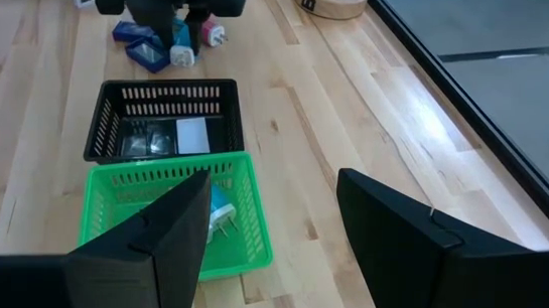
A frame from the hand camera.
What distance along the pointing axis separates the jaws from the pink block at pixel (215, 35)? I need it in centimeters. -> Roughly 43.2 centimeters
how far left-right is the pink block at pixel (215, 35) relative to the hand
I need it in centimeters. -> 6.8 centimeters left
